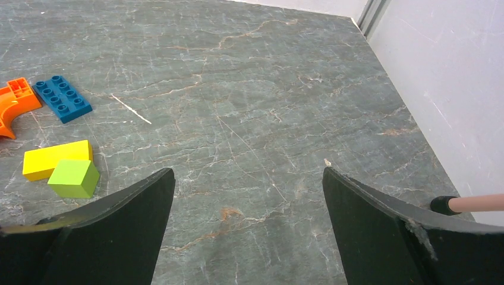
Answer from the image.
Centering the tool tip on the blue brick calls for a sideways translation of 204 mm left.
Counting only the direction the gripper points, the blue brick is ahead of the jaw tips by 132 mm.
